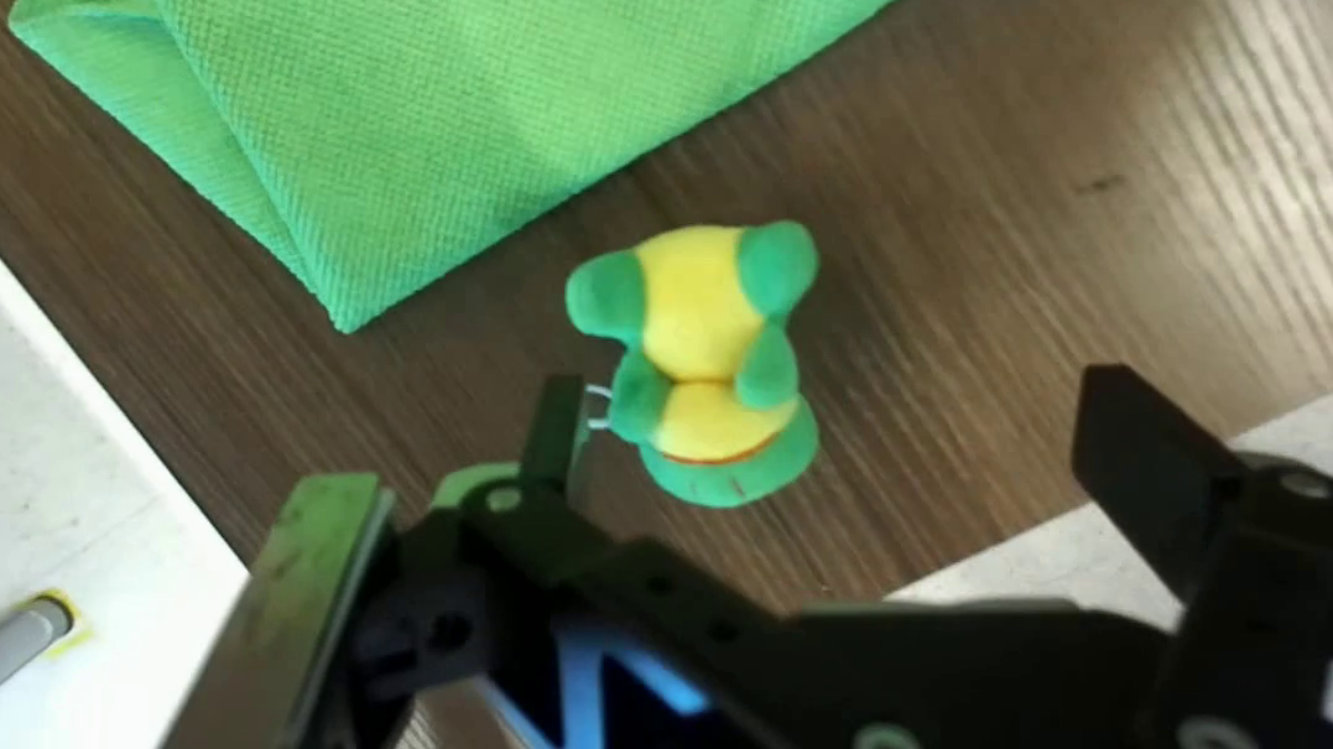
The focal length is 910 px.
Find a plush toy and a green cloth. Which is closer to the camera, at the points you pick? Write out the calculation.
Plush toy: at (691, 295), depth ≈ 17.2 cm
Green cloth: at (394, 38), depth ≈ 20.0 cm
Comparison: 17.2 < 20.0
Closer to the camera: plush toy
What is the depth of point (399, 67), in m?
0.20
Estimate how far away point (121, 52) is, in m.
0.21
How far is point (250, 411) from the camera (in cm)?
25.6
